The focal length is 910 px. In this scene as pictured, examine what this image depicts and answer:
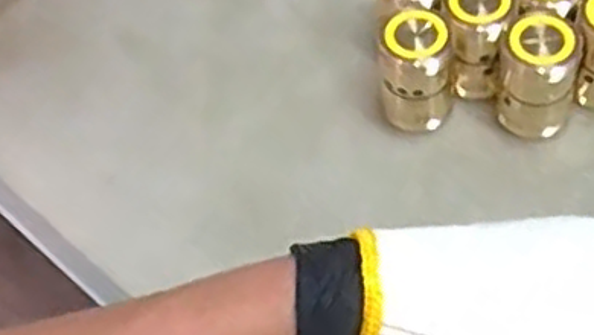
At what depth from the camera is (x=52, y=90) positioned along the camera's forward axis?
54.5 cm

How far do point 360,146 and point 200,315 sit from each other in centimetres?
19.8

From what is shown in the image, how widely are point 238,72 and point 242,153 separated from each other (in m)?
0.056

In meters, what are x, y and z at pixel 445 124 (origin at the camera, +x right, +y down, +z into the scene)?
(0.081, -0.024, 0.495)

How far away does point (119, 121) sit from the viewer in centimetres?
51.9

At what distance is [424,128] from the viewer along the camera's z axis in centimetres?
49.5

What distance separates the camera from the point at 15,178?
1.756 ft

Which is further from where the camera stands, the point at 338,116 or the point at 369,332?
the point at 338,116

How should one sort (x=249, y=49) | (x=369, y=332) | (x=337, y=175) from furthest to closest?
(x=249, y=49), (x=337, y=175), (x=369, y=332)

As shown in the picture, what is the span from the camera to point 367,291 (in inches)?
12.29

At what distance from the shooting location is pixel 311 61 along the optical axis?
20.88 inches

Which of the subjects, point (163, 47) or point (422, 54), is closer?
point (422, 54)

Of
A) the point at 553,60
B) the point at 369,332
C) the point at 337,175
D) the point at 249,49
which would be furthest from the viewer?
the point at 249,49

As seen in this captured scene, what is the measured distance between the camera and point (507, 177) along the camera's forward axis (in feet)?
1.562

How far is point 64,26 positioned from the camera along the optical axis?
0.560 meters

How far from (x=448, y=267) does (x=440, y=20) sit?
0.168 m

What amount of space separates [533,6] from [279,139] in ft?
0.504

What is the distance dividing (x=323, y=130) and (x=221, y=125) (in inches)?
2.25

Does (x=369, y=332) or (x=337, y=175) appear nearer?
(x=369, y=332)

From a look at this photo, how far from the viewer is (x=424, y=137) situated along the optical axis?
19.48 inches

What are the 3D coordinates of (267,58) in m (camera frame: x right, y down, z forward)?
(-0.017, -0.064, 0.534)

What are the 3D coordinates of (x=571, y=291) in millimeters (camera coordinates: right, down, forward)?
(99, 45, 324)

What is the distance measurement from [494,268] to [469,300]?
0.062 ft
